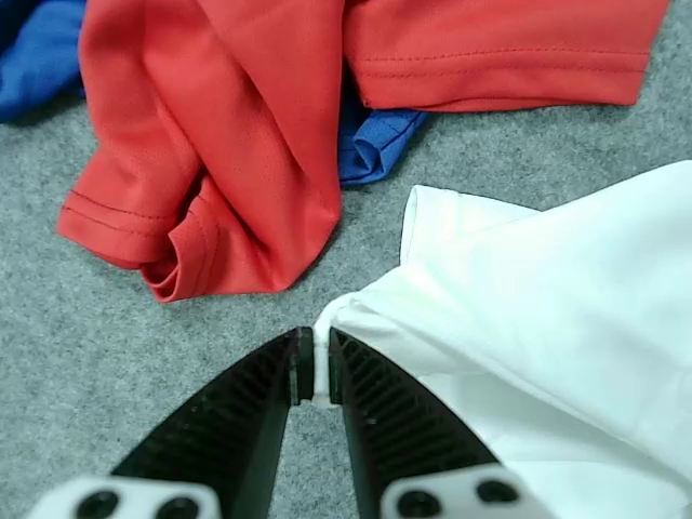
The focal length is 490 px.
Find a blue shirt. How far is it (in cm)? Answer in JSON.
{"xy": [373, 146], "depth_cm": 17.8}
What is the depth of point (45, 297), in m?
0.207
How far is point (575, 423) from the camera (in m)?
0.165
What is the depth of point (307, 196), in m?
0.180
